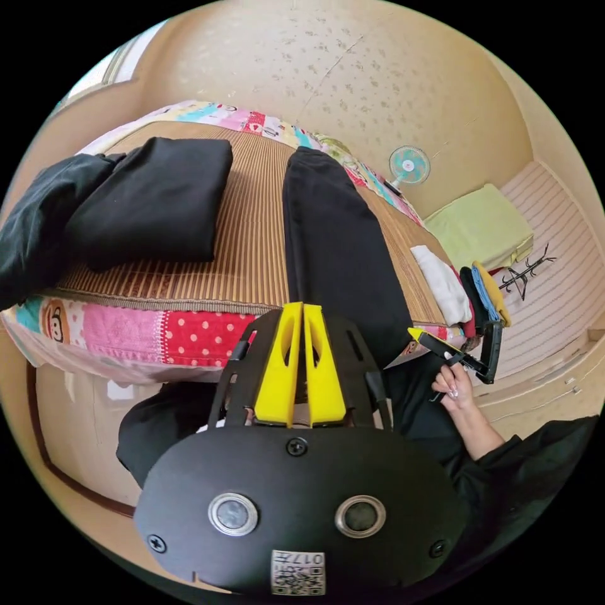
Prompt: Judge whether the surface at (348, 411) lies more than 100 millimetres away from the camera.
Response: No

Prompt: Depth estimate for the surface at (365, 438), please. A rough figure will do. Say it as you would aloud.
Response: Forty-seven millimetres

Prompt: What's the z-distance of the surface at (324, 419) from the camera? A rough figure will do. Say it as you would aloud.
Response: Sixty-one millimetres

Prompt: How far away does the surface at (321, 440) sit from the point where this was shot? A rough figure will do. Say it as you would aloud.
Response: Forty-eight millimetres

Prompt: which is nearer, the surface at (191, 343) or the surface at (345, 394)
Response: The surface at (345, 394)

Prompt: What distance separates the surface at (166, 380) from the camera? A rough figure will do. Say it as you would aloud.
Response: Two hundred fourteen millimetres

